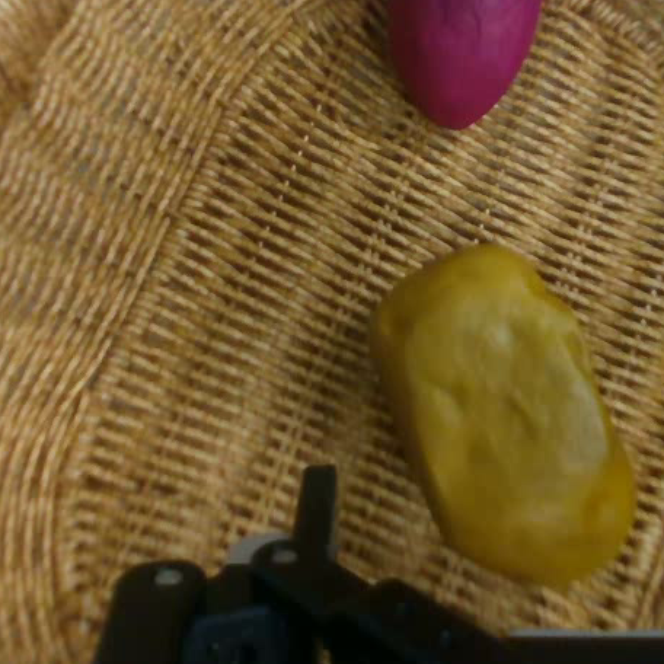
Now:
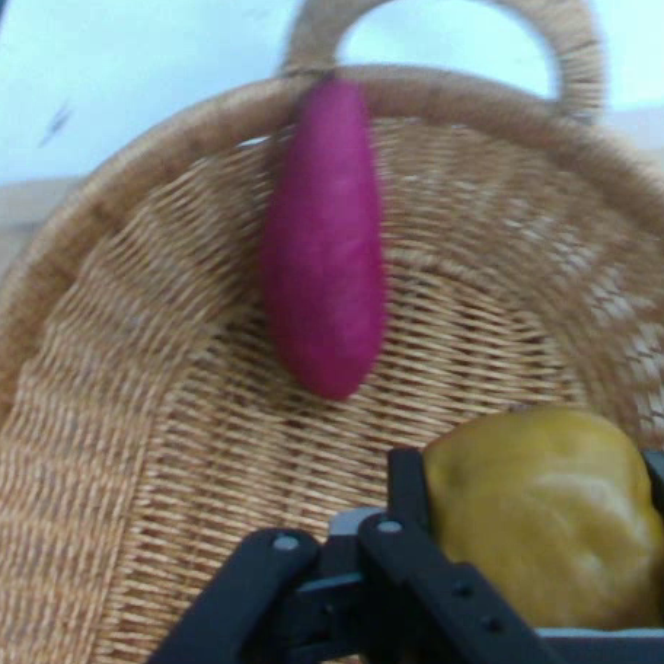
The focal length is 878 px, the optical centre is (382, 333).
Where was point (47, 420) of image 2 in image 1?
[103, 63]
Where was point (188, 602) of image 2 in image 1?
[230, 331]
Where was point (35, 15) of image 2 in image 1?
out of view
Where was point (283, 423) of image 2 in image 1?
[376, 151]
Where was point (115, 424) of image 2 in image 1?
[178, 105]
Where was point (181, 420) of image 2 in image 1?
[255, 120]
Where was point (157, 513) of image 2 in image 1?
[210, 220]
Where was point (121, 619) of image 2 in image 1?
[146, 330]
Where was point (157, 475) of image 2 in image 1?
[218, 177]
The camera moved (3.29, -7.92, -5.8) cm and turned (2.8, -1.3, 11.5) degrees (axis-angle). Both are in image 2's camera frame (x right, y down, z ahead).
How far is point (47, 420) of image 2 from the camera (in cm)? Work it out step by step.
Same point in image 1: (103, 63)
Lens distortion: small
Without the rotation = (103, 63) rotated by (-2.8, 1.3, -11.5) degrees = (85, 168)
Parallax in y = 168 − 420 = -252 px
Pixels from centre = 168 − 333 = -165 px
Depth = (focal length × move down − pixels from centre × move ahead) ÷ parallax = (878 × (-7.92) − (-165) × (-5.8)) ÷ (-252) = (-6953.76 − 957) ÷ (-252) = -7910.76 ÷ (-252) = 31.4 cm
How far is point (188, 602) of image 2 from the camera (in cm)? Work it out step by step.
Same point in image 1: (230, 331)
Lens distortion: small
Without the rotation = (230, 331) rotated by (-2.8, 1.3, -11.5) degrees = (257, 402)
Parallax in y = 402 − 602 = -200 px
Pixels from centre = 402 − 333 = 69 px
Depth = (focal length × move down − pixels from centre × move ahead) ÷ parallax = (878 × (-7.92) − 69 × (-5.8)) ÷ (-200) = (-6953.76 − (-400.2)) ÷ (-200) = -6553.56 ÷ (-200) = 32.8 cm
